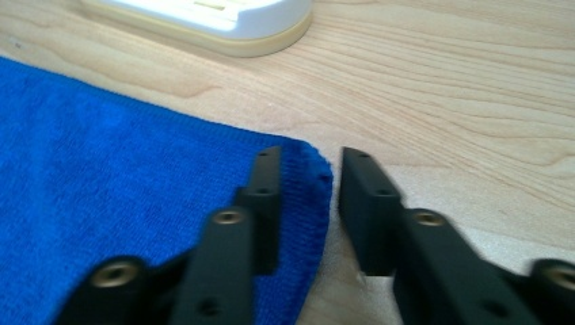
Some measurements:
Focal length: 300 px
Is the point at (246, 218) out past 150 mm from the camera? no
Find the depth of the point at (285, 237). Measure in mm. 92 mm
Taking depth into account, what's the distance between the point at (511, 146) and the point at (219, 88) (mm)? 132 mm
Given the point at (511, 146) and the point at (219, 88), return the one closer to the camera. the point at (511, 146)
